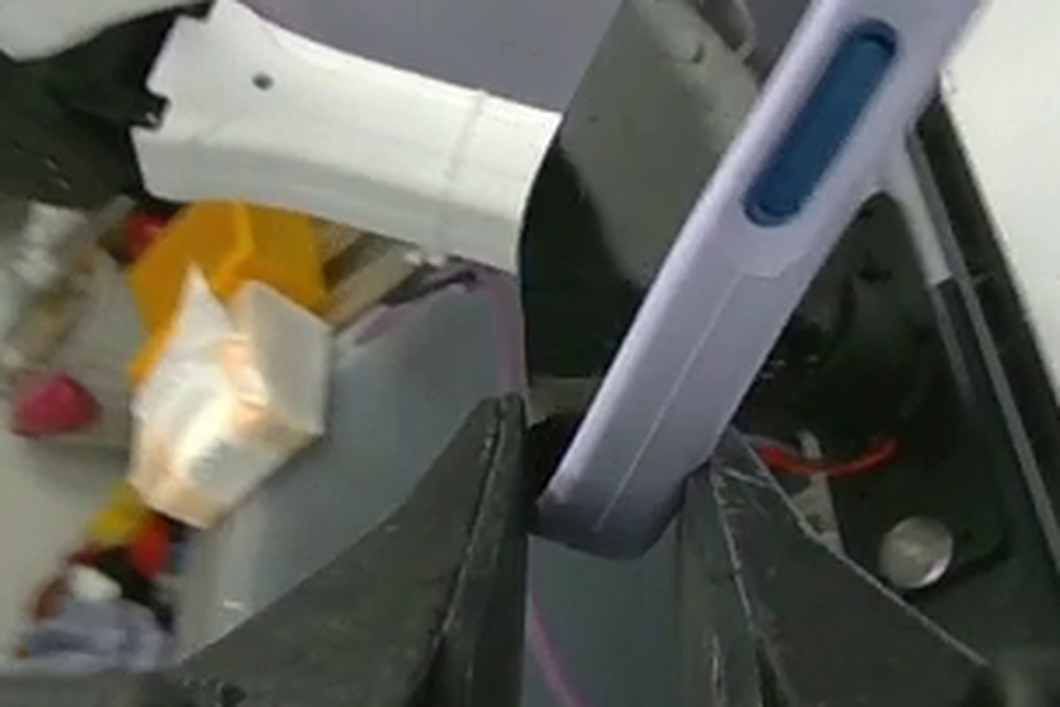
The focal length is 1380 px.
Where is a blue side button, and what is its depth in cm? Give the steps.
Pixel: (858, 68)
Edge pixels: (761, 226), (883, 26)
Apparent size = √((883 - 761)² + (226 - 26)²) = 234 px
Actual size ≈ 2.0 cm
Distance = focal length × actual size / apparent size = 1380 × 2.0 / 234 = 11.8 cm
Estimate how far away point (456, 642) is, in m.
0.095
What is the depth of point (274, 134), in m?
0.482
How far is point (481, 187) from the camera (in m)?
0.488
